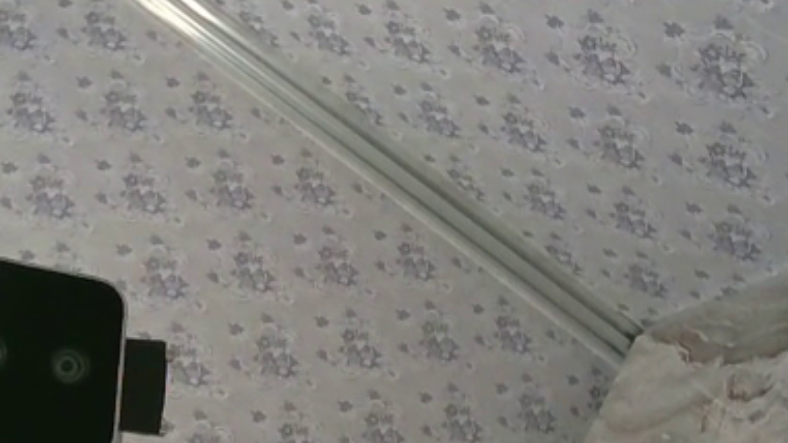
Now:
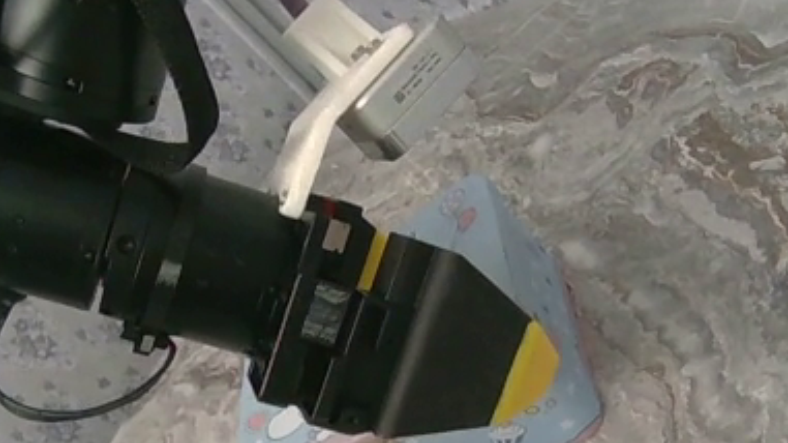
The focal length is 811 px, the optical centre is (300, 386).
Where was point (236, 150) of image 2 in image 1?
[543, 419]
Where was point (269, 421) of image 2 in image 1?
out of view
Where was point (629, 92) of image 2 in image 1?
out of view
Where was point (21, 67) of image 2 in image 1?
moved
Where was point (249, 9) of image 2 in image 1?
[547, 284]
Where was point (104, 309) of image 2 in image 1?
moved
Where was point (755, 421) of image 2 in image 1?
out of view
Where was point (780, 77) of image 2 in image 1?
out of view
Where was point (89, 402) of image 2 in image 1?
out of view
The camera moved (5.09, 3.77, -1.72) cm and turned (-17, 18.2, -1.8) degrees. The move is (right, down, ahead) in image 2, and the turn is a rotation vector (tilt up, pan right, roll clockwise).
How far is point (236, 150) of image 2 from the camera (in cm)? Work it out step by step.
Same point in image 1: (543, 419)
Lens distortion: small
Without the rotation = (543, 419) rotated by (17, -18.2, 1.8) degrees = (283, 179)
Parallax in x = 283 - 236 = 47 px
Pixels from centre = 283 - 300 = -17 px
Depth = (focal length · move right - pixels from centre · move ahead) / parallax = (811 · 5.09 - (-17) · (-1.72)) / 47 = (4127.99 - 29.24) / 47 = 4098.75 / 47 = 87.2 cm
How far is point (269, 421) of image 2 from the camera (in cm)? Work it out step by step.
Same point in image 1: out of view, so can't triangulate
Depth ≈ 43.1 cm
